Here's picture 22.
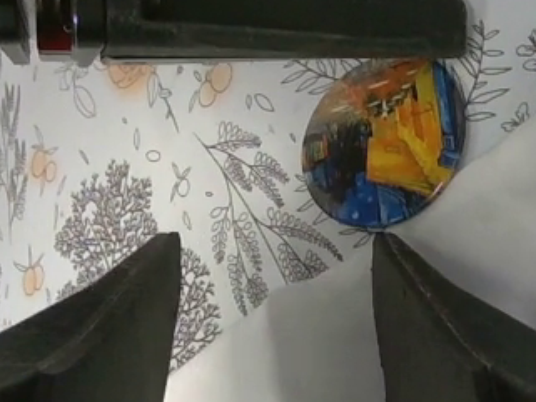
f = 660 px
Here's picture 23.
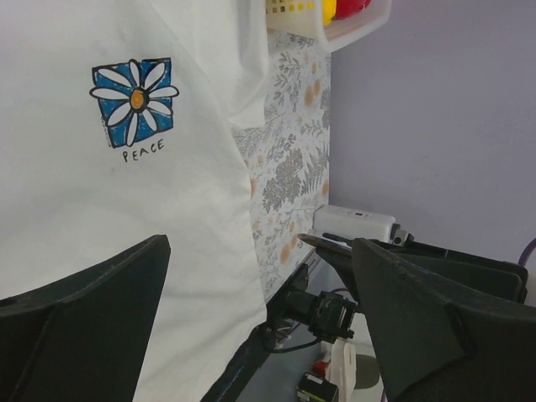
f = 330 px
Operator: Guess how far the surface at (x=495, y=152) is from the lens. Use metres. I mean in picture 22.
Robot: 0.141 m
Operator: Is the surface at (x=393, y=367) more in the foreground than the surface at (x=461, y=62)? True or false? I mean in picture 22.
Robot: True
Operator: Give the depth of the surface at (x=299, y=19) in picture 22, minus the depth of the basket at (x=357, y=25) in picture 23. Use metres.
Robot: -0.381 m
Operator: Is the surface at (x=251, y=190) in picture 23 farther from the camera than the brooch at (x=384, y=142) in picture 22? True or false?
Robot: True
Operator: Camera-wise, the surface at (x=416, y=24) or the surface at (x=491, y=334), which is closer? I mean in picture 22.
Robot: The surface at (x=491, y=334)
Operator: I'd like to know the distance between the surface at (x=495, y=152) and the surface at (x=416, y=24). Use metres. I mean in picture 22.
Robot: 0.033 m
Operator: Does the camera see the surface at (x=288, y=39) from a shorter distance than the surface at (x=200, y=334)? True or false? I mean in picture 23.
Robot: False
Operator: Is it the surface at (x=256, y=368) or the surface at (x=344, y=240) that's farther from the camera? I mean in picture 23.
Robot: The surface at (x=256, y=368)
